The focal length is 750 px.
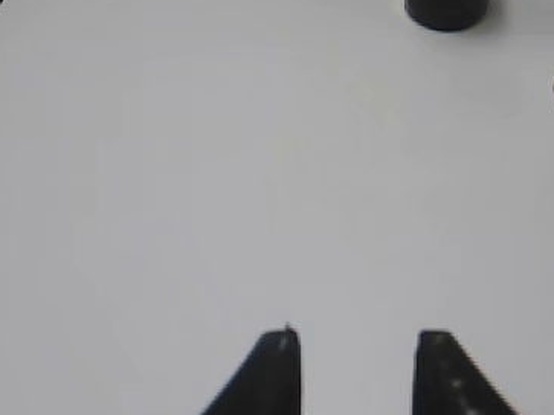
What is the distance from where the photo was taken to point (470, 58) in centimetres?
50.0

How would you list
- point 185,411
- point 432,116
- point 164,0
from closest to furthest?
point 185,411, point 432,116, point 164,0

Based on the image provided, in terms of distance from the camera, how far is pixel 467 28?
520 millimetres

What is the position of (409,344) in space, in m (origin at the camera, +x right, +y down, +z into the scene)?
(0.066, 0.068, 0.373)

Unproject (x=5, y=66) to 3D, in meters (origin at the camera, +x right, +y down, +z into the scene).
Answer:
(-0.188, -0.099, 0.543)

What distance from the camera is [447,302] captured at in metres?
0.385

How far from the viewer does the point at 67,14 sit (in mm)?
575

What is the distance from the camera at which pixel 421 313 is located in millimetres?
383

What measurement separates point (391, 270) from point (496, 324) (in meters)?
0.062

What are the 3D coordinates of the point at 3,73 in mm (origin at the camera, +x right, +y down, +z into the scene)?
(-188, -93, 538)

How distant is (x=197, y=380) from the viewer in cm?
37.4

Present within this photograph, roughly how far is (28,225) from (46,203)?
0.017 meters

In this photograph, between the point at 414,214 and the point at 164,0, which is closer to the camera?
the point at 414,214

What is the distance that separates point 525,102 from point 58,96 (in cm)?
30.9

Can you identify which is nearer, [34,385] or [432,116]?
[34,385]

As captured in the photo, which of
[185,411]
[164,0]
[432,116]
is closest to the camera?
[185,411]

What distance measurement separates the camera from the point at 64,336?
399mm

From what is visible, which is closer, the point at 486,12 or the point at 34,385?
the point at 34,385

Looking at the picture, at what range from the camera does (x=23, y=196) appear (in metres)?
0.463

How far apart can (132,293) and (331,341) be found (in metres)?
0.111

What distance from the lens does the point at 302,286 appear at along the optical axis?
402mm

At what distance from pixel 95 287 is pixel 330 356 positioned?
13.4 cm

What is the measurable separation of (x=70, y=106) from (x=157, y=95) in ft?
0.187
